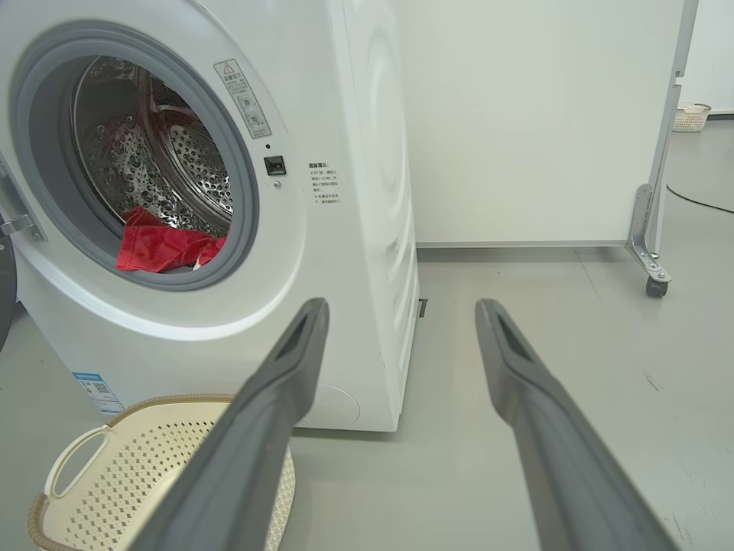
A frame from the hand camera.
Q1. Pixel [337, 177] and pixel [582, 395]: how much farther off is the second one? Round it.
A1. roughly 0.25 metres

Q2. Pixel [26, 180] and pixel [432, 56]: how much farther off is the second one? Round it.
A2. roughly 0.35 metres

Q3. Length of the straight line joining pixel [424, 454] and pixel [172, 311]? Round it.
A3. roughly 0.47 metres

Q4. Give the depth of pixel [424, 454] relative to the camera. Round it.
A4. roughly 0.61 metres

Q5. distance from camera to pixel [172, 311]? Round it.
A5. roughly 0.59 metres

